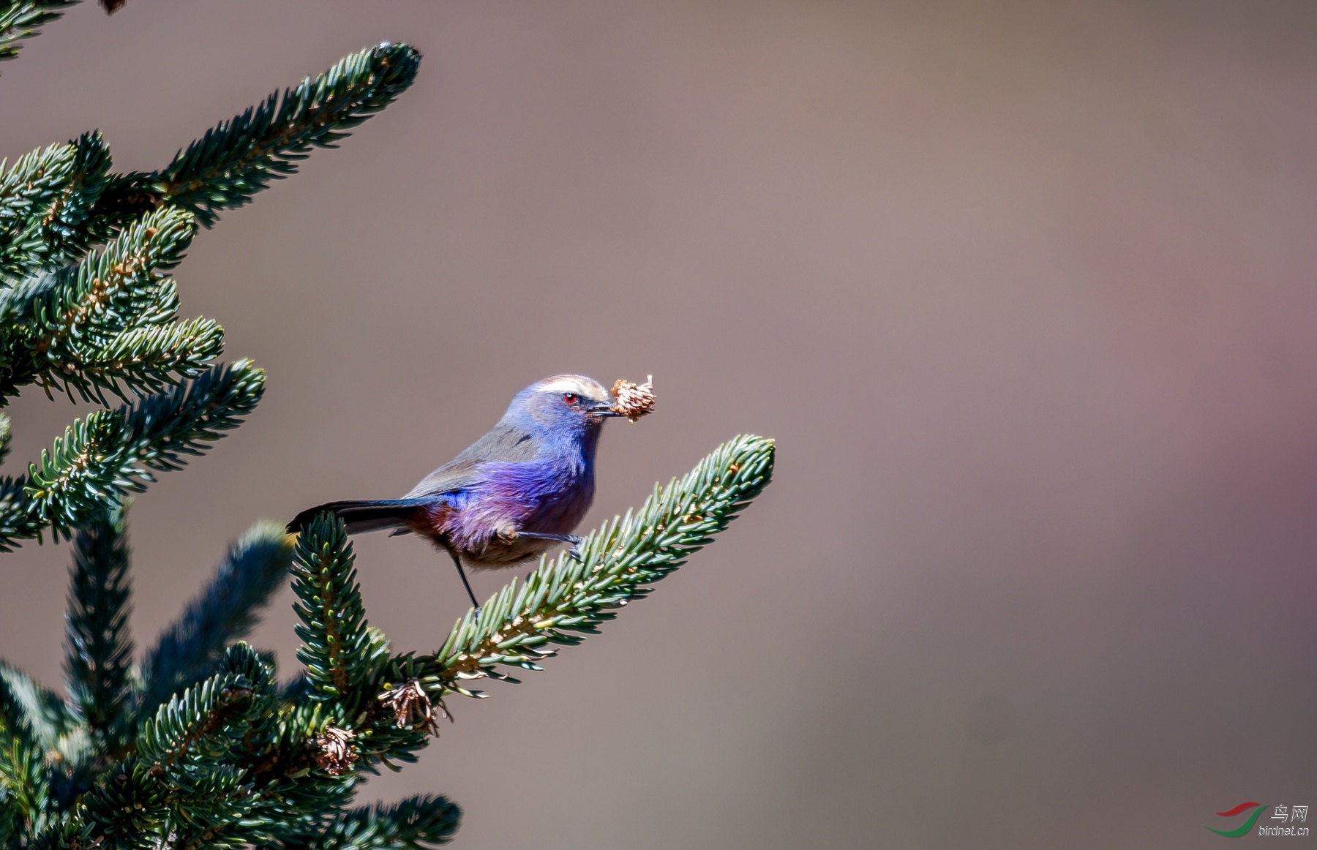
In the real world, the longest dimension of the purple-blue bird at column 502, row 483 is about 9.5 cm.
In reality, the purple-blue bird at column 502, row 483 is 3.5 cm wide.
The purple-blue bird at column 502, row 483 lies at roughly 31.5 cm from the camera.
